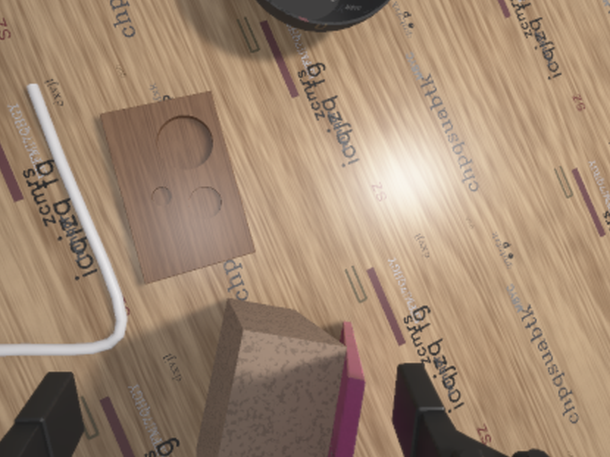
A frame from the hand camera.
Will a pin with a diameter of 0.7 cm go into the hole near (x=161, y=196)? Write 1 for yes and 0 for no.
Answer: 1
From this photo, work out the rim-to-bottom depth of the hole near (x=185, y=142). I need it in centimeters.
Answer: 0.6 cm
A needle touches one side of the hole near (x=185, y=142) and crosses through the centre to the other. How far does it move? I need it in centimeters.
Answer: 3.5 cm
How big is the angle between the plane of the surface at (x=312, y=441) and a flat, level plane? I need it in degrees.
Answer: 0°
